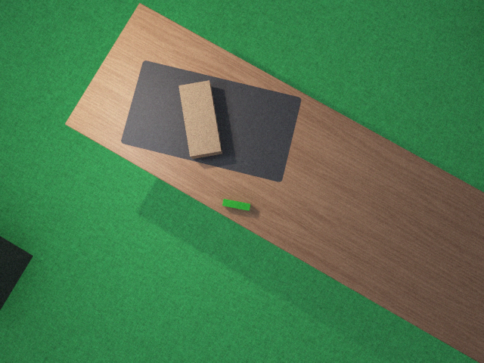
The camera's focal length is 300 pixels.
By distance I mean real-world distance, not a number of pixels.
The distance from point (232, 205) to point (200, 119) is 12.6 inches.
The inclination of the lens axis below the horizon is 86 deg.
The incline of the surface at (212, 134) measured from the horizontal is 0 deg.
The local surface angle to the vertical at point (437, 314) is 90 deg.
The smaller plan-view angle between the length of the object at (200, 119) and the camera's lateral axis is 80 deg.
